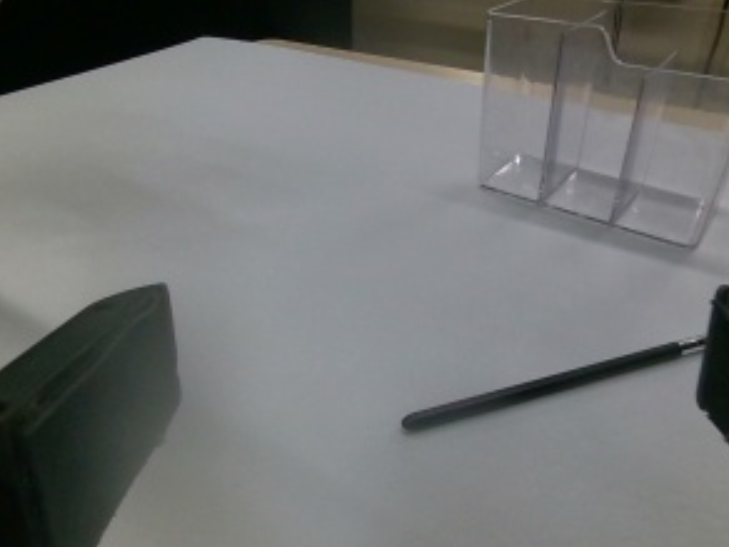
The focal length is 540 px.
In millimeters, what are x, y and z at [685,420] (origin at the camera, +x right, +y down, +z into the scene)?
(113, 52, 185)

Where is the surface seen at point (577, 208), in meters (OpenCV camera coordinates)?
(0.117, -0.036, 0.292)

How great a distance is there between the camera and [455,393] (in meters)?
0.20

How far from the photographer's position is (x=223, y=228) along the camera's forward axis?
309 millimetres

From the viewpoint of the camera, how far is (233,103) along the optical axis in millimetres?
473

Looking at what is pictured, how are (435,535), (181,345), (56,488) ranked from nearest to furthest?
(56,488)
(435,535)
(181,345)

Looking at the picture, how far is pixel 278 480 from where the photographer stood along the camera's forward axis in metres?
0.18

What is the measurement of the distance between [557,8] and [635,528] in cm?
26.4

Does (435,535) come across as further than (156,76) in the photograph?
No

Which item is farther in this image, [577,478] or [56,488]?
[577,478]

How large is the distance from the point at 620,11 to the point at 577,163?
0.287 feet

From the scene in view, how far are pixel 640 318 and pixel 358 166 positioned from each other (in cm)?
20.3

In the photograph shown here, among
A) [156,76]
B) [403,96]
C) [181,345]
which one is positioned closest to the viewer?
[181,345]

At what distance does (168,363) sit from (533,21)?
0.25m

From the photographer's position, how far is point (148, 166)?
0.38 m

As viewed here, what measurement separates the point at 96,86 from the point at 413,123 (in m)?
0.33

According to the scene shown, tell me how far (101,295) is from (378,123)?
24.2 cm

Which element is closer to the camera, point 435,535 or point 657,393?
point 435,535

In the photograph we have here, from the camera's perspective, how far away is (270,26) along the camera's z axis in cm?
124.6

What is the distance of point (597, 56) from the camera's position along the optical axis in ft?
0.81

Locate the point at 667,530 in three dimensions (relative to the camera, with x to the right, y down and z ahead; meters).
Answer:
(0.089, 0.076, 0.156)

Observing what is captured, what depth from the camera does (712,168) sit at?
23.8cm

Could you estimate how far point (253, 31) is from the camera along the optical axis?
1219mm
